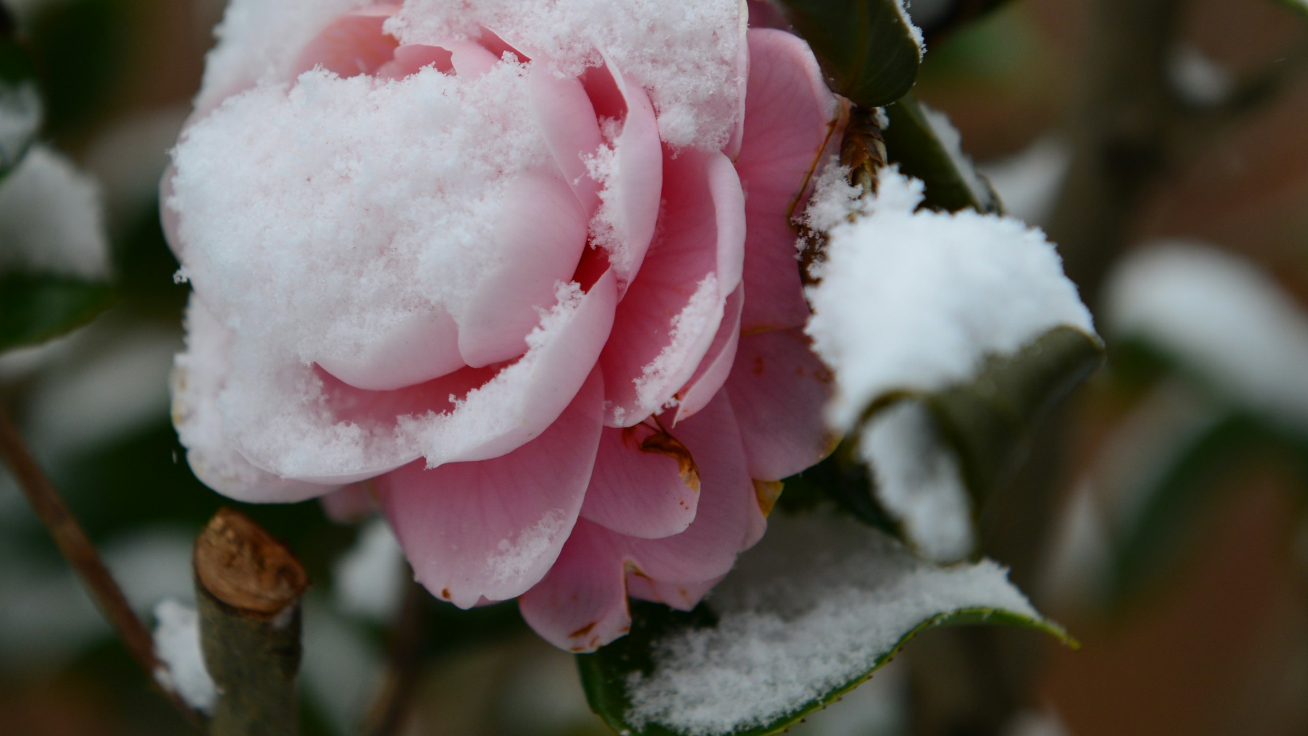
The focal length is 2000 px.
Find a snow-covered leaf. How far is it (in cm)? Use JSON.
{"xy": [783, 634], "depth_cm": 19.8}
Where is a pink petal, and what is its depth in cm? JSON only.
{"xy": [779, 169], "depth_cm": 18.3}
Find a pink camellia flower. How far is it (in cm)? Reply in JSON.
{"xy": [502, 233], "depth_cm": 18.0}
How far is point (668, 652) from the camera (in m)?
0.20
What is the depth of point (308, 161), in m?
0.19
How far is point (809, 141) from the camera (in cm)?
18.2
